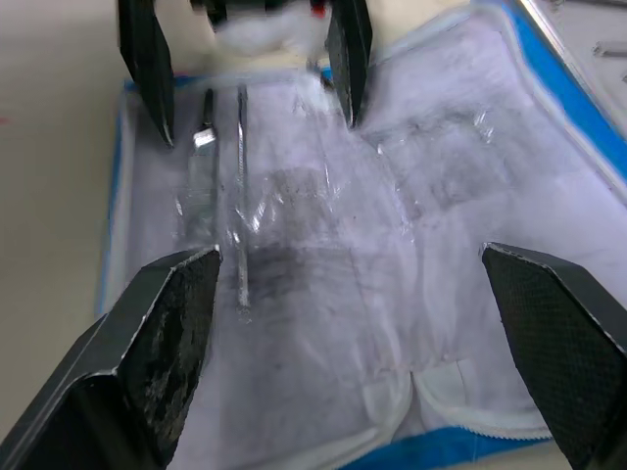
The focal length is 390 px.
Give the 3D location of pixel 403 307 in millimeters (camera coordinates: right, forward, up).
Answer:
(26, 108, -21)

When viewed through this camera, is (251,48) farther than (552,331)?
Yes

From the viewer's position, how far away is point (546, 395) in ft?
0.238

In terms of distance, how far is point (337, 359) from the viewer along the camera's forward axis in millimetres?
102

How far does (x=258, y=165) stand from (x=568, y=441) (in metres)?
0.113

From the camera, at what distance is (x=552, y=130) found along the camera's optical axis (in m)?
0.144

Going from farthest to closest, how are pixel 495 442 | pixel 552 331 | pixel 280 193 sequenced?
pixel 280 193 > pixel 495 442 > pixel 552 331

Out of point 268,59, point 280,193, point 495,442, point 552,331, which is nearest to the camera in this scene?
point 552,331

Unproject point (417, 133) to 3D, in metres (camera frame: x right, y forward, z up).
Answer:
(0.040, 0.144, 0.037)

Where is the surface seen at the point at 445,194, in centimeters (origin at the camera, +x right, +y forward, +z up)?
(4.4, 12.8, 1.2)

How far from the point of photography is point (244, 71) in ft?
0.543

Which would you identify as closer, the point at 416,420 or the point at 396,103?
the point at 416,420

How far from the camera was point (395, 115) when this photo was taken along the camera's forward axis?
0.151 metres

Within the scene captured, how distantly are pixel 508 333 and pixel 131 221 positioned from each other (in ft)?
0.364

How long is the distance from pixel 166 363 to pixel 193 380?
0.046 feet

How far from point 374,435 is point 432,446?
0.015 m

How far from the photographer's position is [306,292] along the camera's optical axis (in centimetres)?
11.1

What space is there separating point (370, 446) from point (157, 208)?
0.095 meters

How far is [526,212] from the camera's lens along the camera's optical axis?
12.4cm

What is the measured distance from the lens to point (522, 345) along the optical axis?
0.264 feet

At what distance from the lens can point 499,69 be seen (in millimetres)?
164

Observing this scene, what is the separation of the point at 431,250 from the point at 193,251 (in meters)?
0.069
